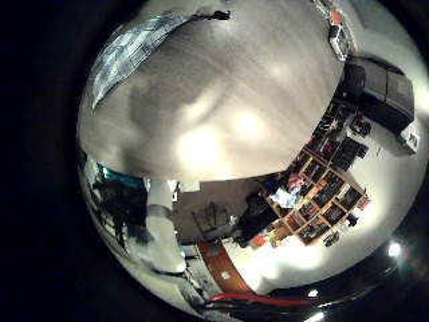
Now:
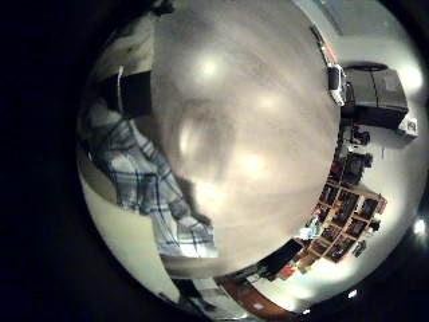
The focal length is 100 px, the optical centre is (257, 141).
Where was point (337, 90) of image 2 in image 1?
[335, 38]
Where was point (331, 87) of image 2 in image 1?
[330, 36]
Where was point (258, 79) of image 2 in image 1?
out of view
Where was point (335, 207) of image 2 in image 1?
[319, 186]
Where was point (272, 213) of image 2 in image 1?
[252, 87]
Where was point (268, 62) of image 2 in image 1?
out of view
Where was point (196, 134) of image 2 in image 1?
[221, 2]
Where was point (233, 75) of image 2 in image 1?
out of view
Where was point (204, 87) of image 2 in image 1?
out of view
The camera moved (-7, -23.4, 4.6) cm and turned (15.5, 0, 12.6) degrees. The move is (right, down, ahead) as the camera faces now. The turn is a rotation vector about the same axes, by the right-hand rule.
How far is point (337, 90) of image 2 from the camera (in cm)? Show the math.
Same point in image 1: (335, 38)
Lens distortion: too large to triangulate
Estimated depth ~ 29.1 cm
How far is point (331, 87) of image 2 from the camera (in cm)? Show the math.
Same point in image 1: (330, 36)
Lens distortion: too large to triangulate
Estimated depth ~ 30.8 cm
